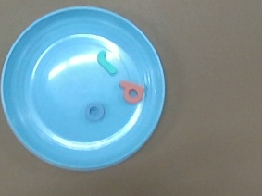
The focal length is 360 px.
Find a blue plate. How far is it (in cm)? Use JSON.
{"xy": [51, 68], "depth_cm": 45.2}
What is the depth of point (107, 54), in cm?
45.7
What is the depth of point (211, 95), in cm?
47.6
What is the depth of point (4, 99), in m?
0.430
